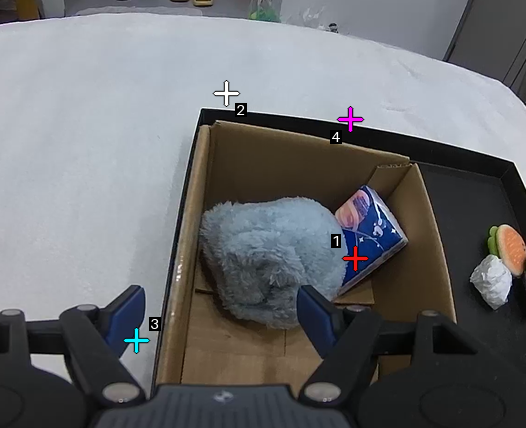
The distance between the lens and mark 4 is 16.5 inches.
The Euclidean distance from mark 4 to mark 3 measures 13.8 inches.
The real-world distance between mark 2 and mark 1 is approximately 10.8 inches.
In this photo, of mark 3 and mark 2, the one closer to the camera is mark 3.
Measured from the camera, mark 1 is 8.9 inches away.
